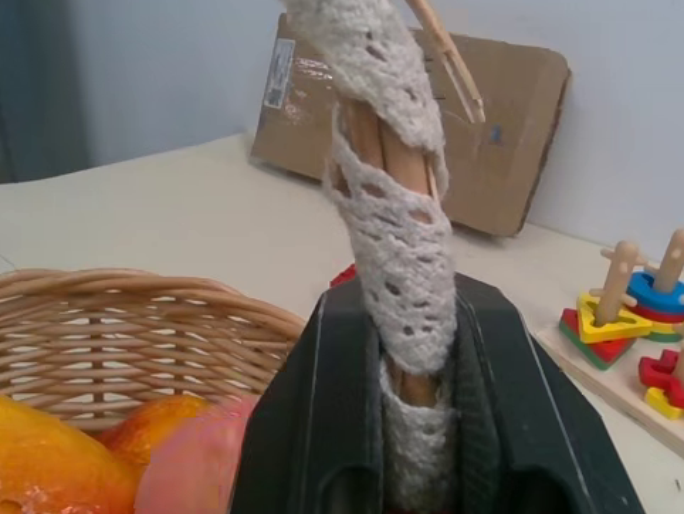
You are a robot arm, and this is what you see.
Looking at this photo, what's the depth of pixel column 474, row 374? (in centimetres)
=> 6.1
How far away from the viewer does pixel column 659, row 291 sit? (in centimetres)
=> 38.8
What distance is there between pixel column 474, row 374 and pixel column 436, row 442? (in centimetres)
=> 1.1
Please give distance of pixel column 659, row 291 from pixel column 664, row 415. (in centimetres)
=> 10.3
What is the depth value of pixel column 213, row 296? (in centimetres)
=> 23.3
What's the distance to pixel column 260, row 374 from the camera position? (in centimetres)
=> 24.0
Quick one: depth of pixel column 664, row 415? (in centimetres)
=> 32.1
